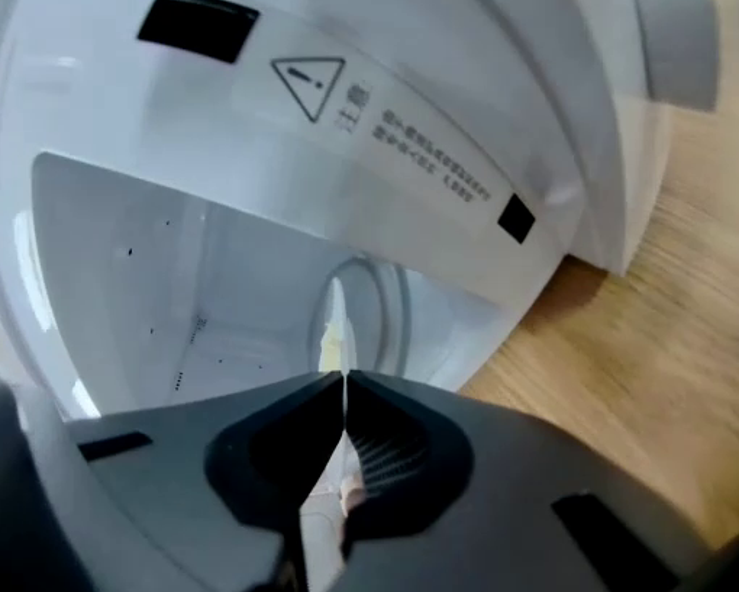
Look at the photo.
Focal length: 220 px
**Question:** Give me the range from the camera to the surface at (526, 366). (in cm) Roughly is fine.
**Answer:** 12 centimetres

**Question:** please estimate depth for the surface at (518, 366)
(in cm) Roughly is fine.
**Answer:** 13 centimetres

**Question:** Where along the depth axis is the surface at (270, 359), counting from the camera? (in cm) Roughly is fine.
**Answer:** 30 centimetres

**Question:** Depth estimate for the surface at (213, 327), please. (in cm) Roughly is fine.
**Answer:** 28 centimetres

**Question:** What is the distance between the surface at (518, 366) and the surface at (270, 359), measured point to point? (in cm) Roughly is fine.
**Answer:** 30 centimetres

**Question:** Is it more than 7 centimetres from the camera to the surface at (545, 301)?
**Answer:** Yes

